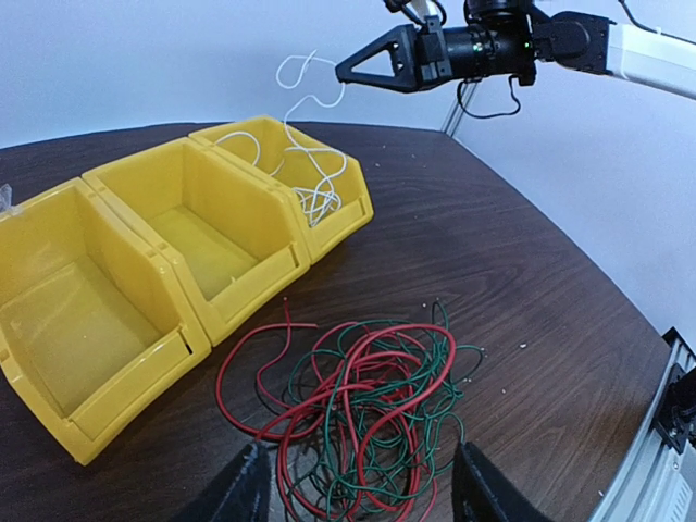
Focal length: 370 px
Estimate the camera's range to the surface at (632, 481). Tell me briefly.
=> 27.2 cm.
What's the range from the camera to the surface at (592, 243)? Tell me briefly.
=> Somewhere near 64.9 cm.
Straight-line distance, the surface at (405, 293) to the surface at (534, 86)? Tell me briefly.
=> Roughly 62.9 cm.
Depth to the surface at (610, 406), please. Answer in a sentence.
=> It's roughly 34.5 cm from the lens.
